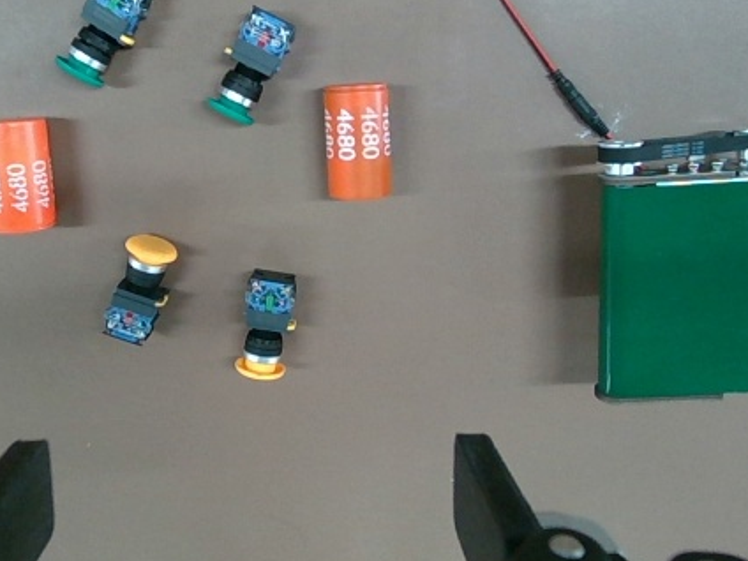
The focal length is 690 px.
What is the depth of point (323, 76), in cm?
50.5
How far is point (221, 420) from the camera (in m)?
0.558
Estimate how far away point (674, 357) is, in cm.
45.9
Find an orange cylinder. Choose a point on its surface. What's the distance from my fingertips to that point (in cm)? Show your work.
Where the fingertips would meet: at (257, 453), depth ≈ 16.4 cm
Orange cylinder: at (14, 143), depth ≈ 48.3 cm
Forward = object depth - fingertip depth = 48.3 - 16.4 = 31.9 cm
Right of the fingertips ≈ -19.2 cm
Down from the fingertips ≈ -9.8 cm
Distance = √(forward² + right² + down²) = √(31.9² + (-19.2)² + (-9.8)²) = 38.5 cm
